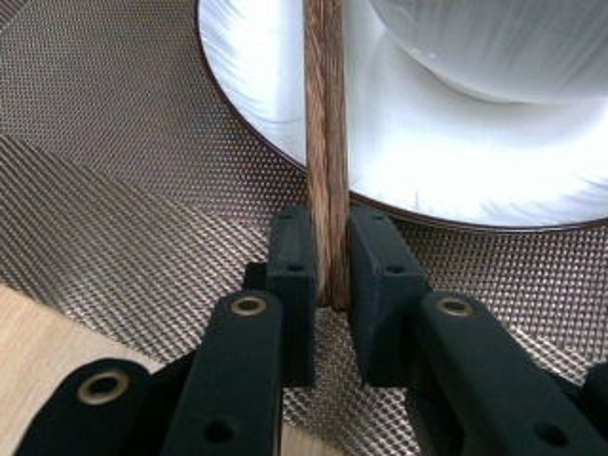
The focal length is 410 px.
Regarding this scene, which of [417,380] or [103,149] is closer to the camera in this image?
[417,380]

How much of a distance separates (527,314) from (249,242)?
88mm

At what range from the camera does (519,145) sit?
13.8 centimetres

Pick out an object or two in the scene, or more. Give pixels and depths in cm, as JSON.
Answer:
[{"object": "plate", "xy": [418, 179], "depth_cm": 13.4}]

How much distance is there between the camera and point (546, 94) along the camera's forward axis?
107 mm

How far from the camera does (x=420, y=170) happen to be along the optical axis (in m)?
0.136

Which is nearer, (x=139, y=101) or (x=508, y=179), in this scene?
(x=508, y=179)

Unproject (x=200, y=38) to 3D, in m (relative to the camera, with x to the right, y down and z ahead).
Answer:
(-0.033, -0.060, 0.130)

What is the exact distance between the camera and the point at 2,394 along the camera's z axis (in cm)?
12.0

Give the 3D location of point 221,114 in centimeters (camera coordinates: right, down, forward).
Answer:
(-3.2, -4.4, 15.9)

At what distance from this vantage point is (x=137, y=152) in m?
0.153

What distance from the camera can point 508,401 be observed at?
52 millimetres

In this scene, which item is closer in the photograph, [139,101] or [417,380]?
[417,380]

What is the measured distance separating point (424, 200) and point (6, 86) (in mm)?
177

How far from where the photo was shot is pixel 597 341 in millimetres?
121

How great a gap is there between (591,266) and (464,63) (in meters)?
0.076

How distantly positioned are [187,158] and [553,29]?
116mm

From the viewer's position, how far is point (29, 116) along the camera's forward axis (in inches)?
6.41
